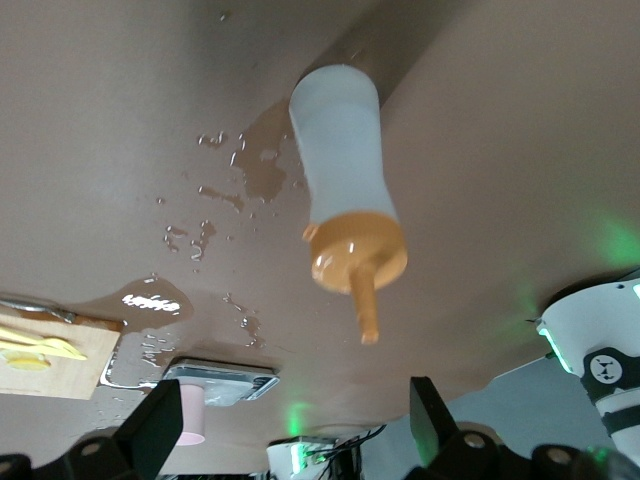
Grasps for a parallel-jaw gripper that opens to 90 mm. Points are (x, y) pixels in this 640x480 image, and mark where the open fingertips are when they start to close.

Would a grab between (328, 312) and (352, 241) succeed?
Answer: No

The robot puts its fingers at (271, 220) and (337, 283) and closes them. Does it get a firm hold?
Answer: No

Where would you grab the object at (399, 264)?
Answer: [[319, 294], [411, 267]]

